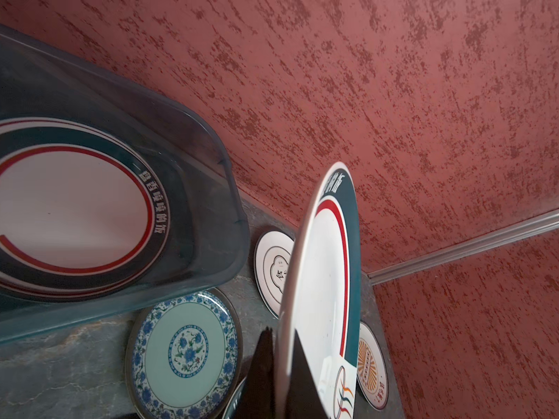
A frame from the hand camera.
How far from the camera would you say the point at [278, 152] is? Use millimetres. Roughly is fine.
461
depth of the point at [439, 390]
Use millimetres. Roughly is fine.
684
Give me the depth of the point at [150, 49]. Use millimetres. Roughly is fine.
323
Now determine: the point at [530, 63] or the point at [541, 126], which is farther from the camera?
point at [541, 126]
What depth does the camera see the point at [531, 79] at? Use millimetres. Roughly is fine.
363
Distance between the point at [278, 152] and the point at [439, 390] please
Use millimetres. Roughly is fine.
784
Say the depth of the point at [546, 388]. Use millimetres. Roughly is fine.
562
